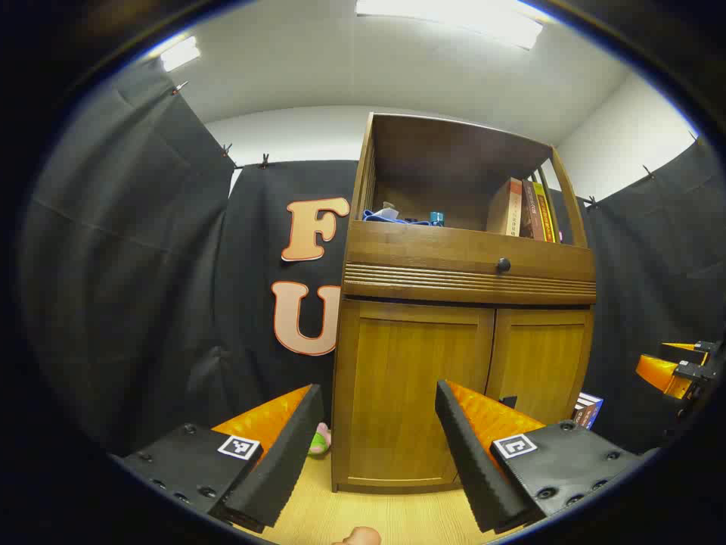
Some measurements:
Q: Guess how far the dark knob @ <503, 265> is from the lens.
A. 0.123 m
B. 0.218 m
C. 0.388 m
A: C
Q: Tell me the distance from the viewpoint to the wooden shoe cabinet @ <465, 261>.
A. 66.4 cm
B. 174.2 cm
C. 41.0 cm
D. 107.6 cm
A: C
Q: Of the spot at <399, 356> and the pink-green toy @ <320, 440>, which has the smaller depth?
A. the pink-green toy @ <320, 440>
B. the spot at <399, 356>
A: B
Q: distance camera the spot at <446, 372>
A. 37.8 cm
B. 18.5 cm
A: A
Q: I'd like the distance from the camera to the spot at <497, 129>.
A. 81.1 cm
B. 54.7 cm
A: B
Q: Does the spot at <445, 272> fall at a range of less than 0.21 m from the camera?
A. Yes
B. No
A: B
